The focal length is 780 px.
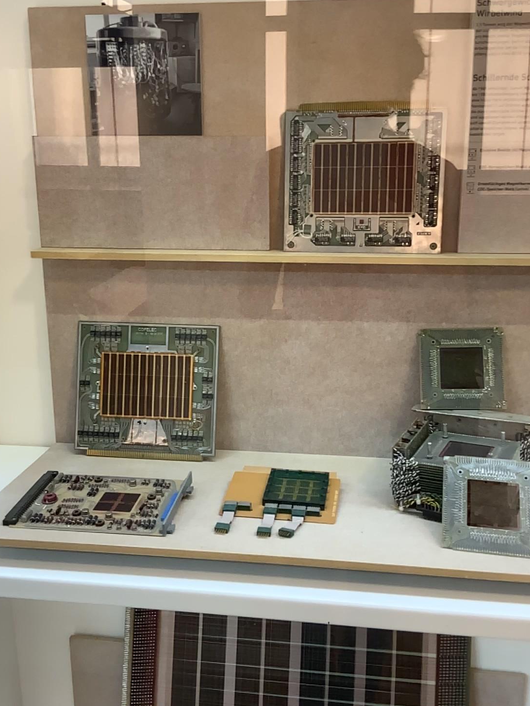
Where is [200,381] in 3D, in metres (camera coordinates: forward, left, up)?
(1.02, 0.08, -0.04)

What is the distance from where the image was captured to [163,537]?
0.86 m

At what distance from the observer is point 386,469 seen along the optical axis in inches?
39.9

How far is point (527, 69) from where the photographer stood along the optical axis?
2.98ft

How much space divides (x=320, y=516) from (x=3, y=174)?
67 cm

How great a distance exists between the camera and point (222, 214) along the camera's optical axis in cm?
102

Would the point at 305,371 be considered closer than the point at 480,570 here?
No

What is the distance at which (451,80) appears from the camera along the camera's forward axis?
0.91 meters

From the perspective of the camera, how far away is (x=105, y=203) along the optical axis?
3.44ft

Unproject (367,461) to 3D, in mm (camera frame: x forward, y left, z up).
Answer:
(1036, -136, -145)

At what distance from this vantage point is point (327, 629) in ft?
3.93

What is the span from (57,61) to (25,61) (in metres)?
0.09

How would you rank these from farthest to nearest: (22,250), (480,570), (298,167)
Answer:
(22,250), (298,167), (480,570)

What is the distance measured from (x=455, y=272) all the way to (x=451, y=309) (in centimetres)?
4

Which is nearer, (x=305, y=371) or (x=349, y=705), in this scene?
(x=305, y=371)

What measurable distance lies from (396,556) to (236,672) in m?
0.51

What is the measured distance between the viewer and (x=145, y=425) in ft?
3.25

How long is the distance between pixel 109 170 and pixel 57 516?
444 mm

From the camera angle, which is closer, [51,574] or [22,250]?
[51,574]

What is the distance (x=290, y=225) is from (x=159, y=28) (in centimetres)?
32

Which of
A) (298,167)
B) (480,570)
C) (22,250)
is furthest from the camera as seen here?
(22,250)

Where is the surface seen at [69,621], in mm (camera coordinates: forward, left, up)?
(1275, 318, -437)

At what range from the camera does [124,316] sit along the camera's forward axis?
0.96 metres
